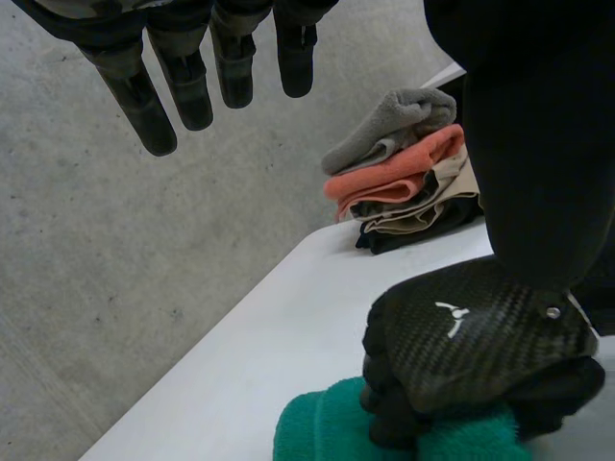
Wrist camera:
The surface at (178, 416) closer than the surface at (293, 212)? Return a boolean.
=> True
Depth reading at the surface at (265, 70) (centimetres)?
=> 103.7
Depth estimate for the surface at (327, 190), please. Give it in centimetres.
=> 67.1
